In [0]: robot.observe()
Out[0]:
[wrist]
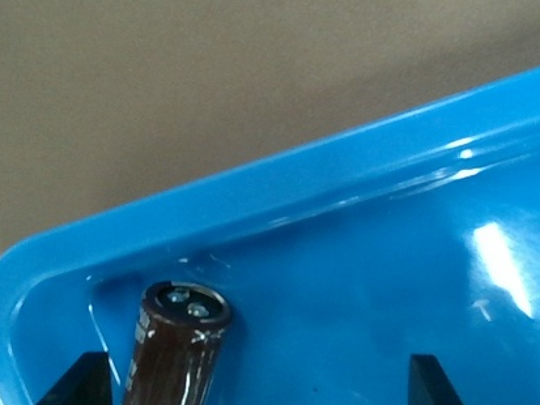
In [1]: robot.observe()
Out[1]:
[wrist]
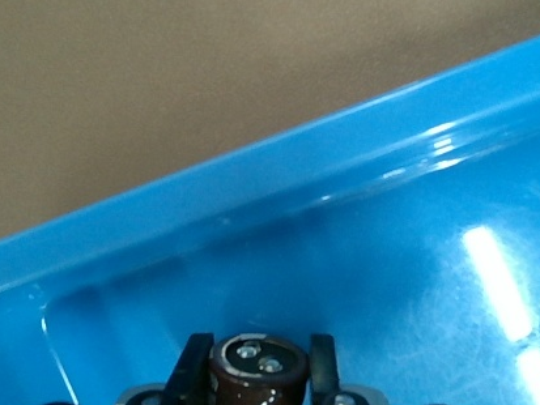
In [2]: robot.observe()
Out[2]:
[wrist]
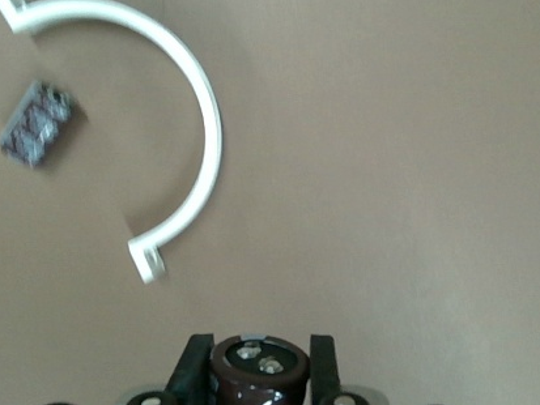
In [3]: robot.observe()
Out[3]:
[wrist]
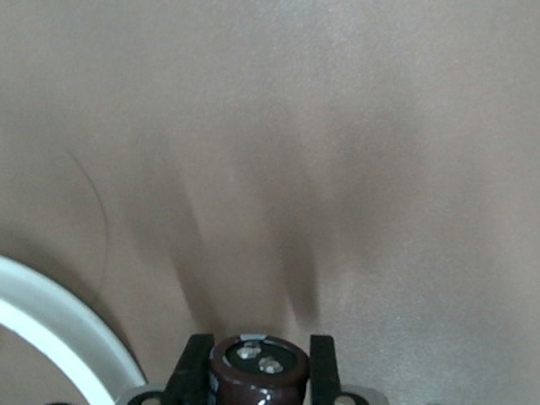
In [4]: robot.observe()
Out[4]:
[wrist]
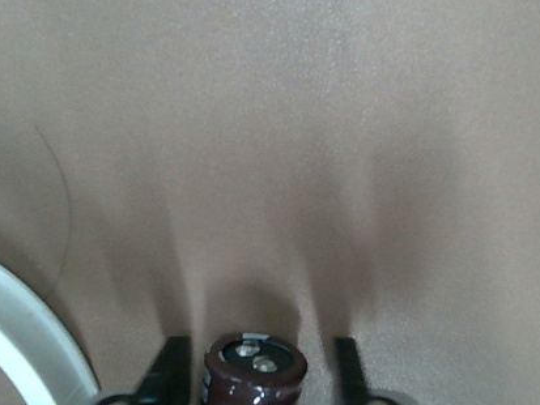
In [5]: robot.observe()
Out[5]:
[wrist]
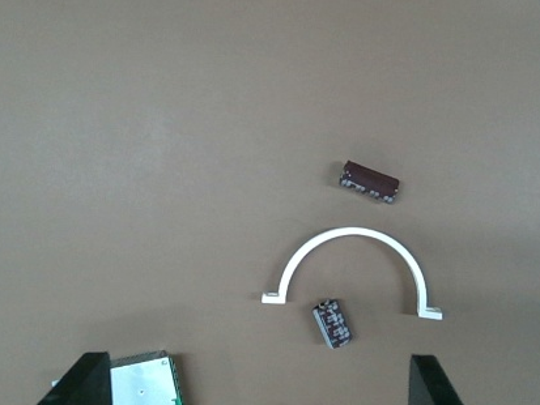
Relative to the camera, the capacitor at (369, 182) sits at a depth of 0.550 m.
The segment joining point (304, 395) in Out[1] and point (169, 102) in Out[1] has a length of 0.096 m.
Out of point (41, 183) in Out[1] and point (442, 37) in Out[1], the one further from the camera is point (41, 183) in Out[1].
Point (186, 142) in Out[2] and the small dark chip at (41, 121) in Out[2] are 0.088 m apart.
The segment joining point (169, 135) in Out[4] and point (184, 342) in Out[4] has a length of 0.064 m.
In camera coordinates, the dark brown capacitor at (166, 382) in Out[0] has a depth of 0.155 m.
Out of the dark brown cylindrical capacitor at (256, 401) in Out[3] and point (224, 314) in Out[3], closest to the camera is the dark brown cylindrical capacitor at (256, 401) in Out[3].
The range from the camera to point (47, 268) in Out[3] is 0.183 m.
